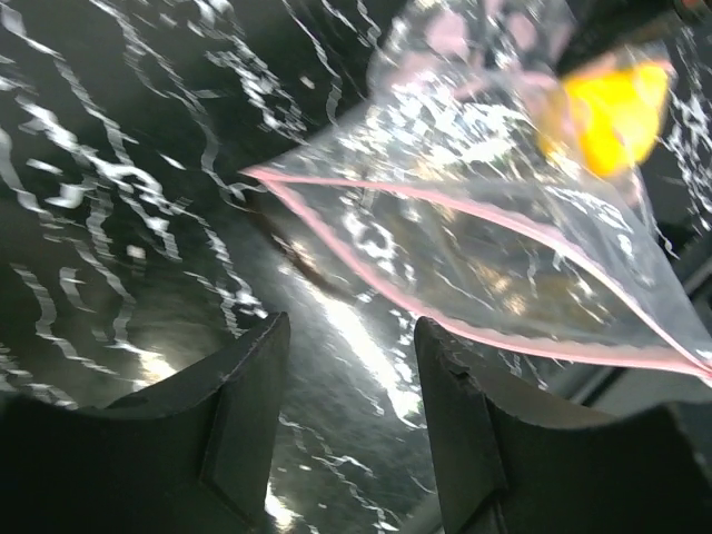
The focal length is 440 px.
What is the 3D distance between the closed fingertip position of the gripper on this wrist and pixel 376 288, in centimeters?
15.5

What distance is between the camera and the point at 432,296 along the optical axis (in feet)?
1.035

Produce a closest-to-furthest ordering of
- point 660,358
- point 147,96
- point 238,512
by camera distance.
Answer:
point 238,512 < point 660,358 < point 147,96

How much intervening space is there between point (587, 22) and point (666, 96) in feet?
0.453

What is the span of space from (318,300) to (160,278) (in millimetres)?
99

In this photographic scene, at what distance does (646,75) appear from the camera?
0.288 m

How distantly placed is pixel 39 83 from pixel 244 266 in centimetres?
15.5

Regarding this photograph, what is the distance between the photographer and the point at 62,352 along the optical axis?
249 millimetres

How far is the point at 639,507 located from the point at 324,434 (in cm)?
26.8

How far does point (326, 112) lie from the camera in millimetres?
293

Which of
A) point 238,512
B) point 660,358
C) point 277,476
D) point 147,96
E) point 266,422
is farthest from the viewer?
point 277,476

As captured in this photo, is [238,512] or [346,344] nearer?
[238,512]

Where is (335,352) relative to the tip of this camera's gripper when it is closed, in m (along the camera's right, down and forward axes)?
(-0.013, 0.036, 0.146)

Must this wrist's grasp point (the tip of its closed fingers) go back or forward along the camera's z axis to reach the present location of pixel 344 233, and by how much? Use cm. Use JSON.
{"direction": "forward", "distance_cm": 14.8}

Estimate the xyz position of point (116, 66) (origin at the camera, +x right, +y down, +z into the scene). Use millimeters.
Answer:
(-145, -123, 257)

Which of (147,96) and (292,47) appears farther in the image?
(292,47)

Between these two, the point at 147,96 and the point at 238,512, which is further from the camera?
the point at 147,96

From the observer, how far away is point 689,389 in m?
0.384

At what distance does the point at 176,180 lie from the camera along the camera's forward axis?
0.266 metres

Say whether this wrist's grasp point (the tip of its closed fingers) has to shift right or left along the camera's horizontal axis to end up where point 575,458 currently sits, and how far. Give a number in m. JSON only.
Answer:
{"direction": "right", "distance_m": 0.028}

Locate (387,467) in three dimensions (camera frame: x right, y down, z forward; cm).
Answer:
(2.1, 13.9, 30.6)

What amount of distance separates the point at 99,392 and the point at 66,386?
0.018 metres

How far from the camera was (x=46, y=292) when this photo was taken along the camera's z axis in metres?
0.246

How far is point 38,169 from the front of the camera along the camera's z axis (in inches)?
9.66

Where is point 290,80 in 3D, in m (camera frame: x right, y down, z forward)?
(-0.044, -0.126, 0.287)

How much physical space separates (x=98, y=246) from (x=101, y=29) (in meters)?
0.129

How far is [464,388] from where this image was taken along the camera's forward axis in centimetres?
9.2
